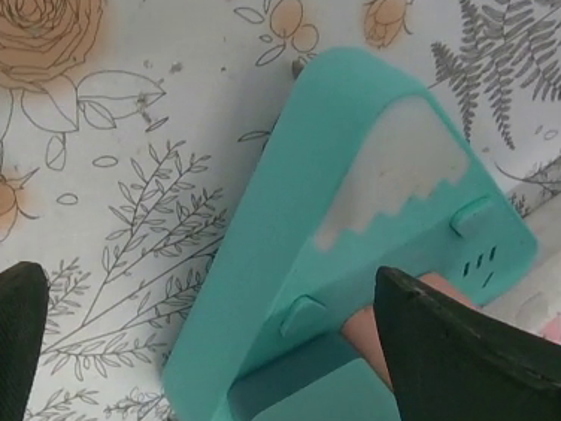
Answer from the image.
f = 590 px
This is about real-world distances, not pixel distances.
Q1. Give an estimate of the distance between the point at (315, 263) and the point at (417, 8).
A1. approximately 10.2 centimetres

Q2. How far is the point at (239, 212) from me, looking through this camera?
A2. approximately 17.4 centimetres

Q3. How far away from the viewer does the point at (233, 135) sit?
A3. approximately 18.8 centimetres

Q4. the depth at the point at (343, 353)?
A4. approximately 18.0 centimetres

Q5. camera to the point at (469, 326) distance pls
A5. approximately 10.3 centimetres

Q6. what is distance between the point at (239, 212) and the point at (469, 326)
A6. approximately 8.6 centimetres

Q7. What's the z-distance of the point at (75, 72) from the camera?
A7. approximately 15.3 centimetres

